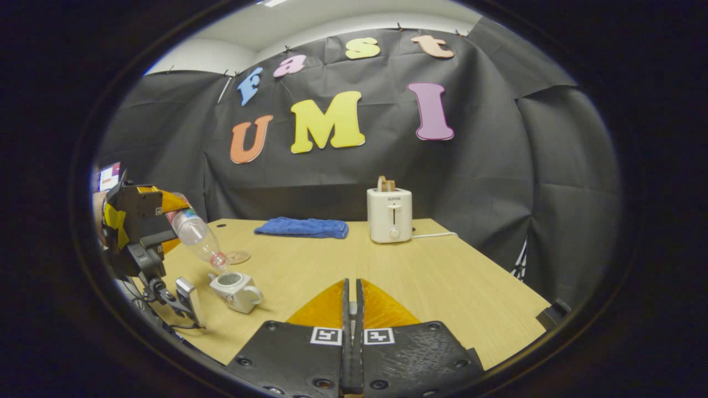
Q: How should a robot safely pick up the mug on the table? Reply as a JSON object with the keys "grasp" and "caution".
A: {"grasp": "hold it by the handle or around the body", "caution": "keep it upright in case there is liquid inside"}
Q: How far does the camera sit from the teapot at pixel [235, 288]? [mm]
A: 175 mm
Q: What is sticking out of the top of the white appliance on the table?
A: Slices of bread
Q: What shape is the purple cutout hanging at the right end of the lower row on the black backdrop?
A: It is shaped like a capital letter I.
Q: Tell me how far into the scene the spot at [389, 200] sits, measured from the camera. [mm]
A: 479 mm
